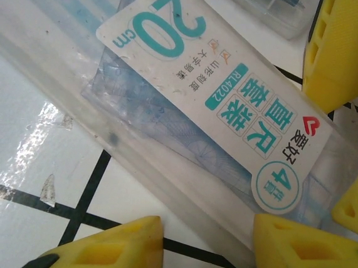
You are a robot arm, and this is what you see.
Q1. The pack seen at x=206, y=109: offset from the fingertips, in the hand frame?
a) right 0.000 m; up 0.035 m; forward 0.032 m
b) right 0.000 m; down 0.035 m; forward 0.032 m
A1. a

